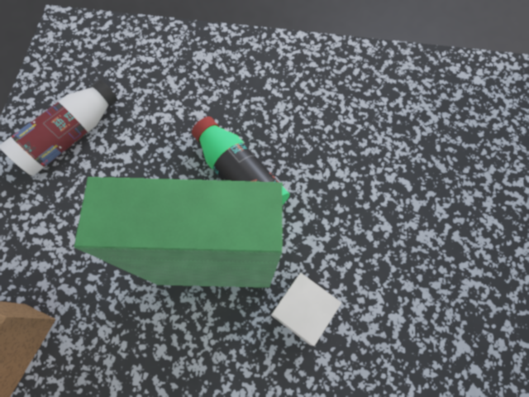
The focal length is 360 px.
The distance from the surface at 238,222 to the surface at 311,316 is 6.9 inches.
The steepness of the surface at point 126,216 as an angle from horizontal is 0 degrees.
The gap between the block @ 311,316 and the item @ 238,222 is 0.7 inches.
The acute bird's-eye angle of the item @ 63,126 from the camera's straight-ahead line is 38 degrees.
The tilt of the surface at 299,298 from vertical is 90 degrees.
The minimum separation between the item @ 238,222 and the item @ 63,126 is 6.2 inches.
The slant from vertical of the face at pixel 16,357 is 0 degrees.
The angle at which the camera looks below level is 70 degrees.
